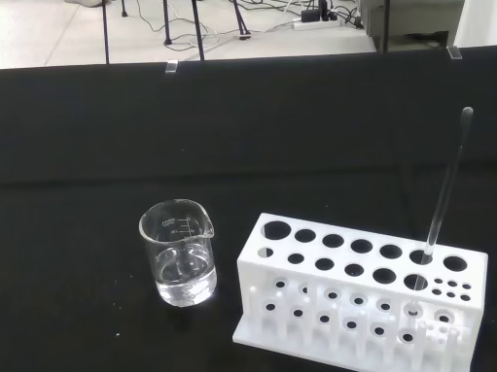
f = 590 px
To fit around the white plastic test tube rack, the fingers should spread 13.1 cm.
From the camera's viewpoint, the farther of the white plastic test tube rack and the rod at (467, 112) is the white plastic test tube rack.
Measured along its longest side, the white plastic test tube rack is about 22.8 cm.
